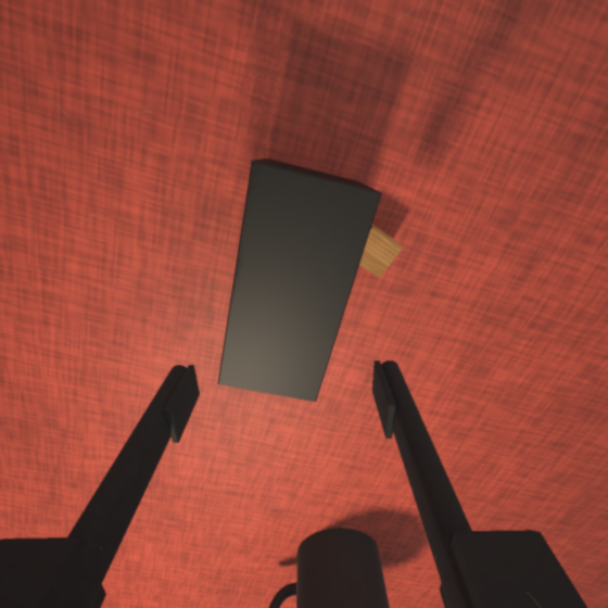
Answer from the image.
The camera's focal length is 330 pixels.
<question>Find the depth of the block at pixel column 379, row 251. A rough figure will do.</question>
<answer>About 19 cm.</answer>
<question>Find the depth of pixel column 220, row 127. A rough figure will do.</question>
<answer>About 18 cm.</answer>
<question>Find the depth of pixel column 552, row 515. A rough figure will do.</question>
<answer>About 33 cm.</answer>
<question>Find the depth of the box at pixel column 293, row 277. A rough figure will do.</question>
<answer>About 15 cm.</answer>
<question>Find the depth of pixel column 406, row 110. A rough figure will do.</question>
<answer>About 18 cm.</answer>
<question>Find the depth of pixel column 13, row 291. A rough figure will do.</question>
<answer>About 22 cm.</answer>
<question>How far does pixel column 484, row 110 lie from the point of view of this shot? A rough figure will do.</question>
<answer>About 18 cm.</answer>
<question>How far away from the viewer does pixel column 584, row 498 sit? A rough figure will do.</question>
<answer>About 32 cm.</answer>
